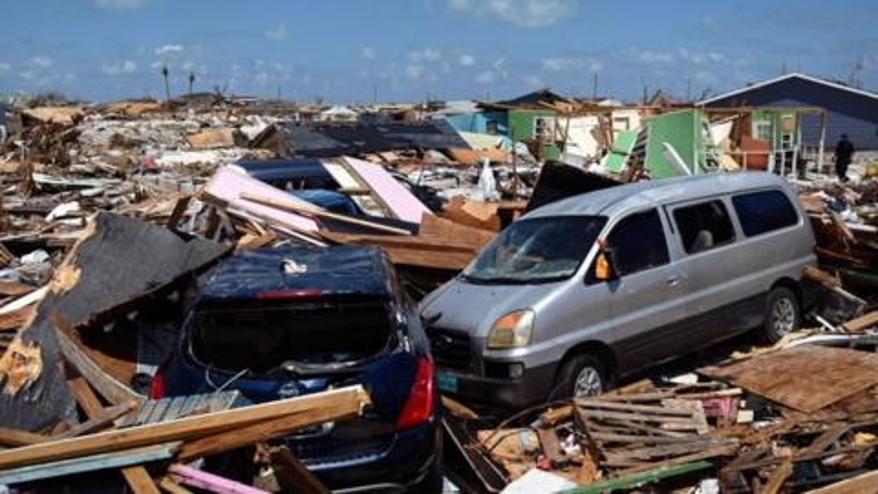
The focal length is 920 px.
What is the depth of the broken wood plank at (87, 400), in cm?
598.8
